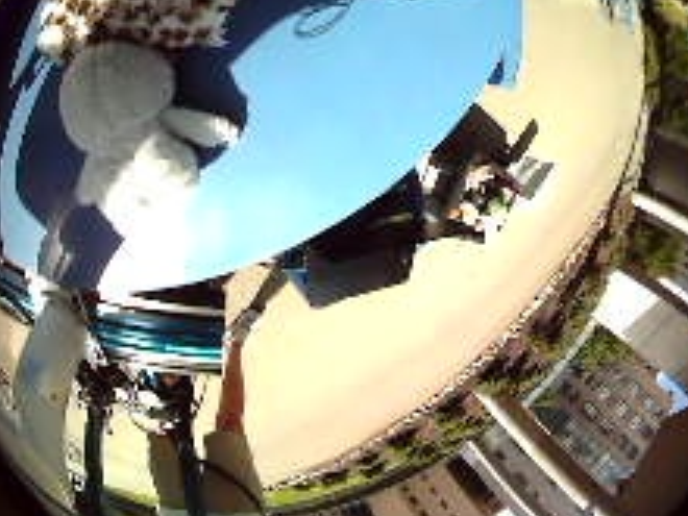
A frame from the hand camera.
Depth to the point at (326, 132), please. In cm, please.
20.2 centimeters

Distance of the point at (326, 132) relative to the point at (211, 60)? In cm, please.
12.3 centimeters

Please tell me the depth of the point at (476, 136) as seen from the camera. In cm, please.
107.8 centimeters

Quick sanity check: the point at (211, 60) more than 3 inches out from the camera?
Yes

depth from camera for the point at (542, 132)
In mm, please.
1379 millimeters

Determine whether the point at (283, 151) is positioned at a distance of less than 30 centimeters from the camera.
Yes

